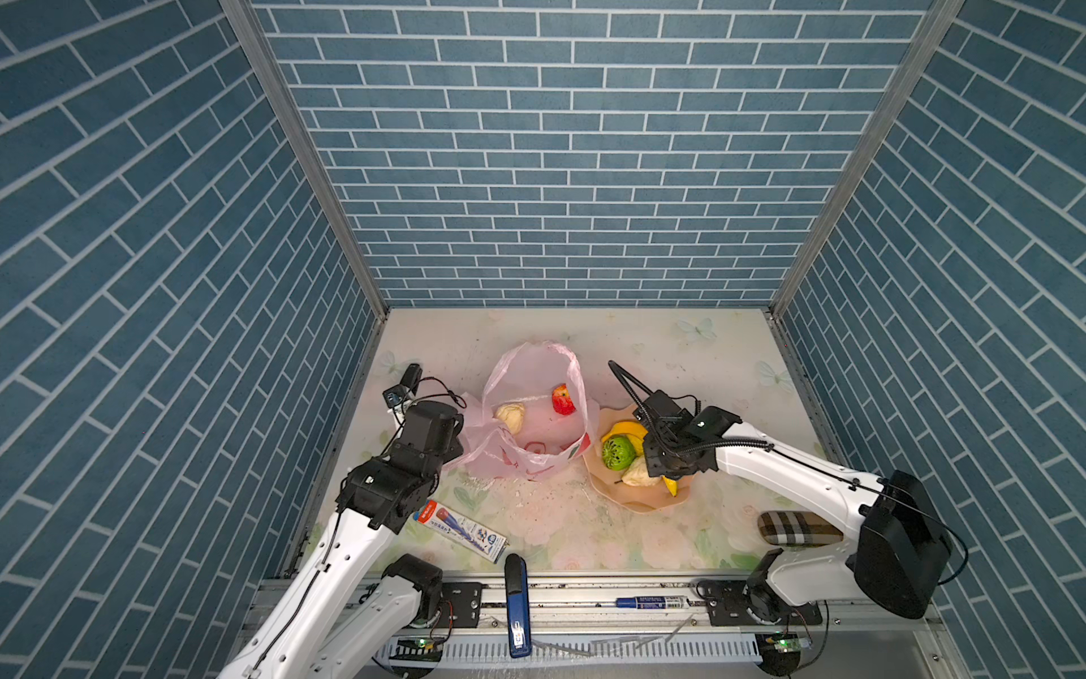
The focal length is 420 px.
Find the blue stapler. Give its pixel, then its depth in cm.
(518, 612), 71.3 cm
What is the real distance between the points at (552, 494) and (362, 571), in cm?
46.9
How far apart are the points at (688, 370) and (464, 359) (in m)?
0.595
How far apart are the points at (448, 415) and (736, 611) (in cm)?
62.9
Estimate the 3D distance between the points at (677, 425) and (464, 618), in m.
0.509
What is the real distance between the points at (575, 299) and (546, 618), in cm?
81.5
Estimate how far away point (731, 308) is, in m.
1.276
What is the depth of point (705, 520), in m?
0.855
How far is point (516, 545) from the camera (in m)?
0.821
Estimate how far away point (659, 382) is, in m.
1.070
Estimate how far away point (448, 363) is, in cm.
111.3
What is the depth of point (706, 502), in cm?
87.8
